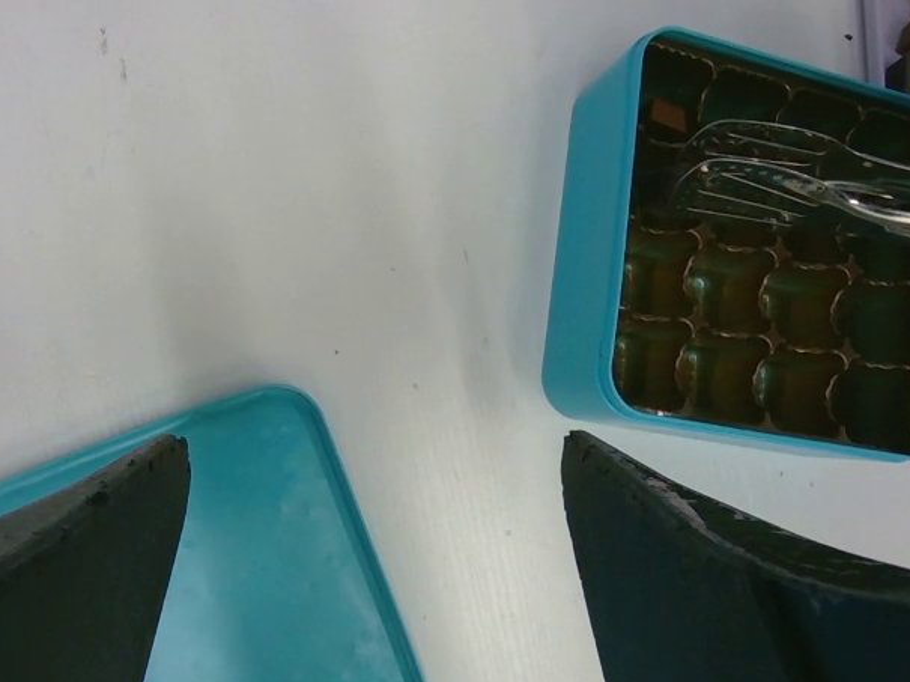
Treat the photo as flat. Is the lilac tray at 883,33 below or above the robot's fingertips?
above

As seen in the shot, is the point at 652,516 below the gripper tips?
yes

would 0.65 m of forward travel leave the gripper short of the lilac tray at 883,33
no

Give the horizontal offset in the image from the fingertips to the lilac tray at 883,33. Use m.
0.307 m right

